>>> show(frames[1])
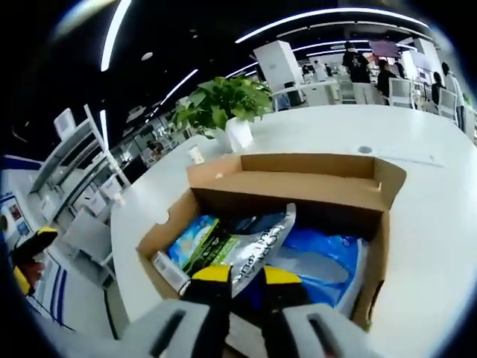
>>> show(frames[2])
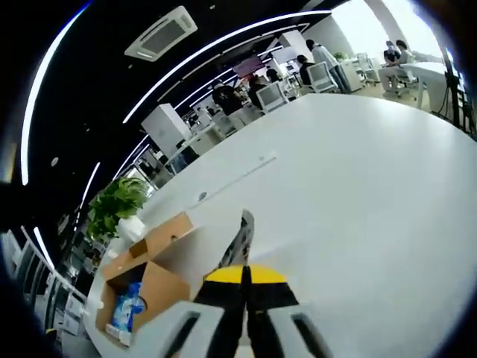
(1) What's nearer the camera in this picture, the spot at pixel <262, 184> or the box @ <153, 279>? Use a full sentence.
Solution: Between the spot at pixel <262, 184> and the box @ <153, 279>, the lens is nearest to the box @ <153, 279>.
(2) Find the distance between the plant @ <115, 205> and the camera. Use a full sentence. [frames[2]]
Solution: The distance between the lens and the plant @ <115, 205> is 503 millimeters.
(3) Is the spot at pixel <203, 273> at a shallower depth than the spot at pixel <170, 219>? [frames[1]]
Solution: Yes
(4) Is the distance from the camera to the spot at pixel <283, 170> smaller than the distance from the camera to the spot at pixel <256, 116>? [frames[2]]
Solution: Yes
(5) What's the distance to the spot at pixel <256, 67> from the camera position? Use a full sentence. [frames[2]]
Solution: The spot at pixel <256, 67> has a depth from the camera of 2416 millimeters.
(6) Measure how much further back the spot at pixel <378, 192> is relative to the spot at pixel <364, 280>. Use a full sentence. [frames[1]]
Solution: With the spot at pixel <364, 280> set to zero depth, the spot at pixel <378, 192> sits at 50 millimeters.
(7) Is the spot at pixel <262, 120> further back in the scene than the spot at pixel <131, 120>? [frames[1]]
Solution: No
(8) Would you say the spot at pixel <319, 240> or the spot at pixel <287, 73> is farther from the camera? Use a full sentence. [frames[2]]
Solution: Measured from the camera, the farther of the spot at pixel <319, 240> and the spot at pixel <287, 73> is the spot at pixel <287, 73>.
